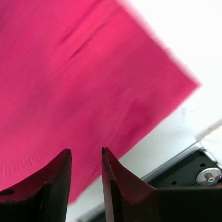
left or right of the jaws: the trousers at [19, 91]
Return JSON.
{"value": "left"}
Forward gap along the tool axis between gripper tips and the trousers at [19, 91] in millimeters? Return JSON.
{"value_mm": 56}
